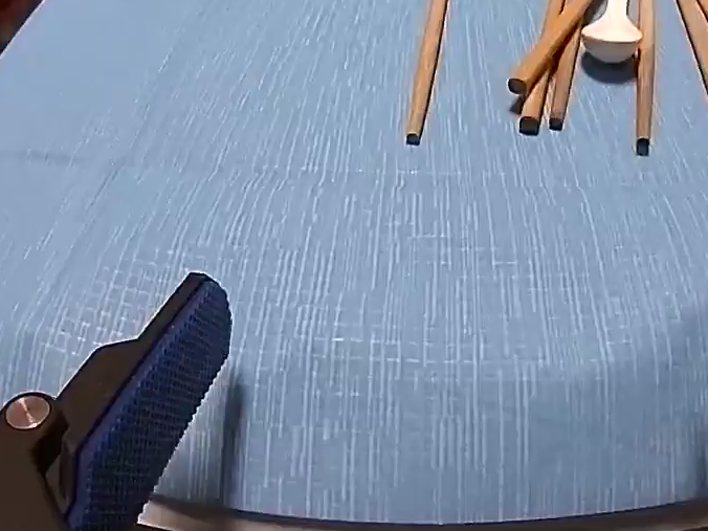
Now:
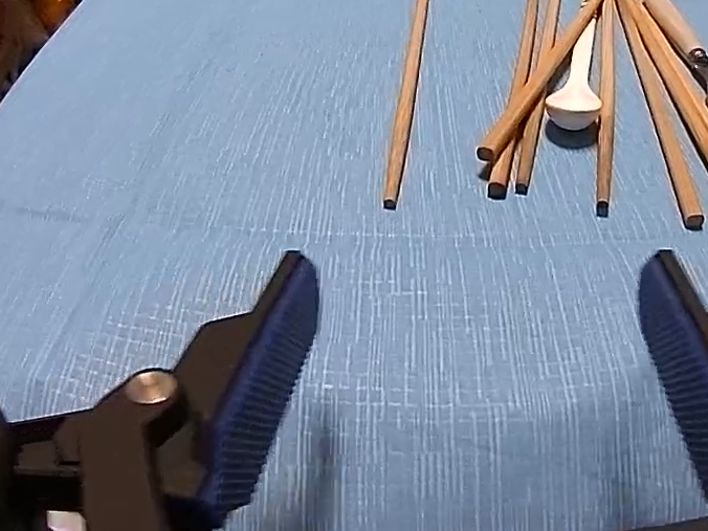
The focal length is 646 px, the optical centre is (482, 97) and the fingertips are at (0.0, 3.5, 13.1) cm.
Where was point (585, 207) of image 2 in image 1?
[624, 145]
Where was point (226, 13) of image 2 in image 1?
out of view
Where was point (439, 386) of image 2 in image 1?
[461, 341]
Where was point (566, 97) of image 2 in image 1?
[603, 28]
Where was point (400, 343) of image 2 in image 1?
[420, 291]
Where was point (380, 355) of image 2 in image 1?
[397, 305]
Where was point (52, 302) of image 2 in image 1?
[46, 250]
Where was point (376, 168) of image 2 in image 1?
[400, 101]
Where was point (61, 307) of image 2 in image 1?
[55, 256]
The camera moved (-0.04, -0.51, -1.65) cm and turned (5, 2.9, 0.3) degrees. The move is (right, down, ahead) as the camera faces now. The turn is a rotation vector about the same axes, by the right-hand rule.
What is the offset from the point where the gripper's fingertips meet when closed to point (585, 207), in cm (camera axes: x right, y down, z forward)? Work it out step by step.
In image 1: (624, 145)
Lens distortion: small
Without the rotation = (624, 145) rotated by (-5, -2.9, -0.3) degrees = (592, 201)
Disparity in x = 592 − 585 = 7 px, too small to triangulate
Estimated depth ≈ 21.5 cm
Right of the camera ≈ 3.5 cm
Down from the camera ≈ 3.8 cm
Offset = (right, down, depth) − fingertips = (3.5, 3.8, 21.5) − (0.0, 3.5, 13.1) = (3.5, 0.3, 8.4) cm
Between the fingers? no
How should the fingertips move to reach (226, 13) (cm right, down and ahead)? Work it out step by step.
In image 1: out of view, so can't triangulate
Estimated depth ≈ 33.4 cm
Right of the camera ≈ -14.1 cm
Down from the camera ≈ -4.6 cm
Offset = (right, down, depth) − fingertips = (-14.1, -4.6, 33.4) − (0.0, 3.5, 13.1) = (-14.1, -8.1, 20.3) cm
Between the fingers? no
